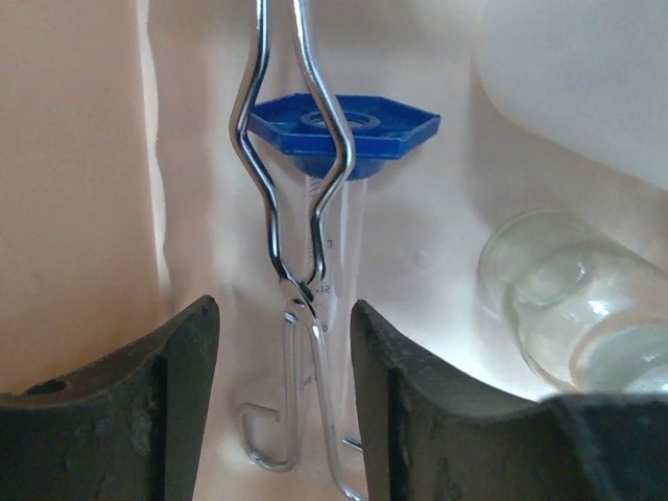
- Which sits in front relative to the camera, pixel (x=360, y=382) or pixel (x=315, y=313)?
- pixel (x=360, y=382)
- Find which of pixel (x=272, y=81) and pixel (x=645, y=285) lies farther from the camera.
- pixel (x=272, y=81)
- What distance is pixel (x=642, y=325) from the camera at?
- 11.5 cm
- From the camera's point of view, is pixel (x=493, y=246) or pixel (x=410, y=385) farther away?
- pixel (x=493, y=246)
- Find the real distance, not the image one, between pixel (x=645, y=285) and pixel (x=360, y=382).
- 8.3 cm
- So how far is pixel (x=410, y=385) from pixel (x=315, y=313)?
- 10.4 cm
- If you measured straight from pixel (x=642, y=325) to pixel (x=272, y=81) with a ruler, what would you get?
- 12.9 cm
